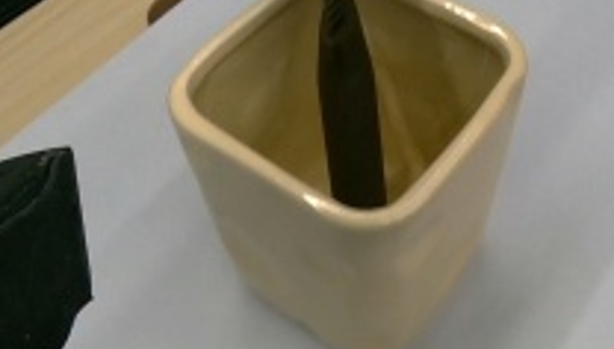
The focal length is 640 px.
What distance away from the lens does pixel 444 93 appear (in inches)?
8.59

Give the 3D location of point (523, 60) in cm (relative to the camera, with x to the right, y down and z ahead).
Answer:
(6.1, -3.2, 17.5)

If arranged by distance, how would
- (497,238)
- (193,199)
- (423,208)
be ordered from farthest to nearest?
(193,199), (497,238), (423,208)

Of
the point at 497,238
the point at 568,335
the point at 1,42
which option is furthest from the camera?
the point at 1,42

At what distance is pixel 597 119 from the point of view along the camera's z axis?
297 millimetres

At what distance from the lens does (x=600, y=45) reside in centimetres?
32.3

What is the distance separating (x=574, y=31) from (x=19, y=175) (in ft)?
1.029

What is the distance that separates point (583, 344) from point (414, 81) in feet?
0.393

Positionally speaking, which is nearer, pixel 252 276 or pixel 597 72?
pixel 252 276

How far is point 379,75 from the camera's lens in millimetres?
235

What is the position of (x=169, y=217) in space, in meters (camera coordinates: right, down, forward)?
(-0.060, 0.019, 0.290)

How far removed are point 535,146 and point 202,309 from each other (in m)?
0.166

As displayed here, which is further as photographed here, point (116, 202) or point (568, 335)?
point (116, 202)

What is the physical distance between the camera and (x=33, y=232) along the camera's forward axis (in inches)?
3.26

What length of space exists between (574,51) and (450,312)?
0.161 metres

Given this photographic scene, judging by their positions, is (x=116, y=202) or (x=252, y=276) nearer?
(x=252, y=276)

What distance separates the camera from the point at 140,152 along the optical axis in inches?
12.29

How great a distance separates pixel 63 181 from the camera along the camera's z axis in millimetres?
90

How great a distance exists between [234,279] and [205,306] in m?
0.016

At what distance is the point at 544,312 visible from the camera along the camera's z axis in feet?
0.811

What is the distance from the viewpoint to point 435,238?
181mm

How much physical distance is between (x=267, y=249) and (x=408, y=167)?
0.086 metres

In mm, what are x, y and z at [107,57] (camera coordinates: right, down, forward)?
(-116, -69, 385)
